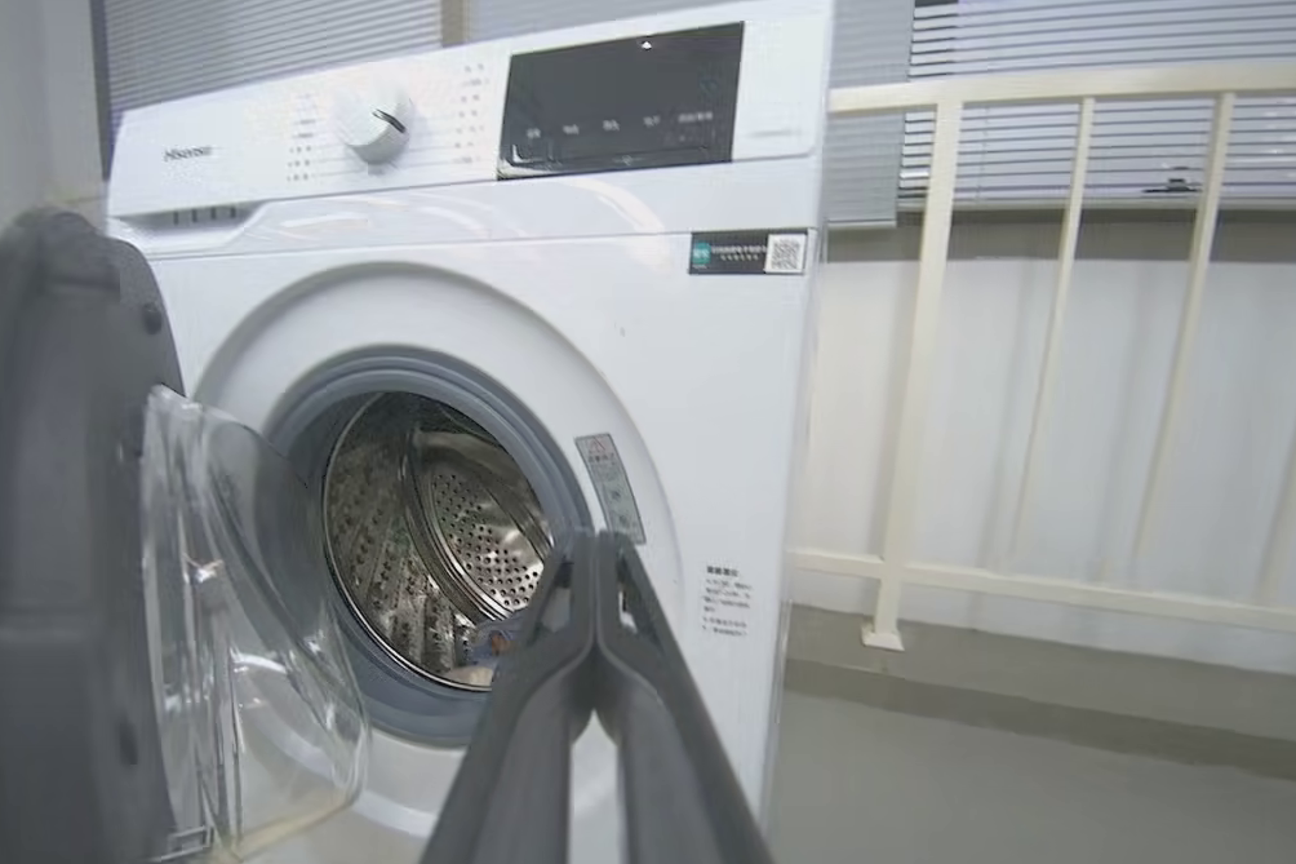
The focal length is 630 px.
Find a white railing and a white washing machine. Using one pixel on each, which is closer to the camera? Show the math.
White railing: at (1220, 80), depth ≈ 82.1 cm
White washing machine: at (479, 235), depth ≈ 42.4 cm
Depths: 42.4 < 82.1
Closer to the camera: white washing machine
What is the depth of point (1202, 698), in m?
0.977
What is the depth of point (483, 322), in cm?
44.1
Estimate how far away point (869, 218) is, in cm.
107.6
